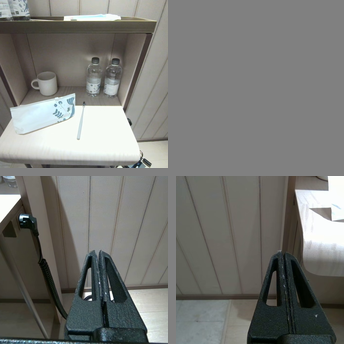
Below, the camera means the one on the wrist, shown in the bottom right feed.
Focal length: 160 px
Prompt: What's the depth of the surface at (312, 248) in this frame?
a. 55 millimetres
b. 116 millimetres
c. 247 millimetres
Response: c

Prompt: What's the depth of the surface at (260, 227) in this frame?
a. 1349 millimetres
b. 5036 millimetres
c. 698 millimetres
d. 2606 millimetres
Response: c

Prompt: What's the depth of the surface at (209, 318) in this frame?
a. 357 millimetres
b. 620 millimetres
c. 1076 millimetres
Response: c

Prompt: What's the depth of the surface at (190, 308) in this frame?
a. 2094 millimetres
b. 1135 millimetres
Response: b

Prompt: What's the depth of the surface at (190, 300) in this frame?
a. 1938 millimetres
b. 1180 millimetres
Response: b

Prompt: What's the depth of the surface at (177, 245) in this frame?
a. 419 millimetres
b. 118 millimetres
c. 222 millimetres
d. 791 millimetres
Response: d

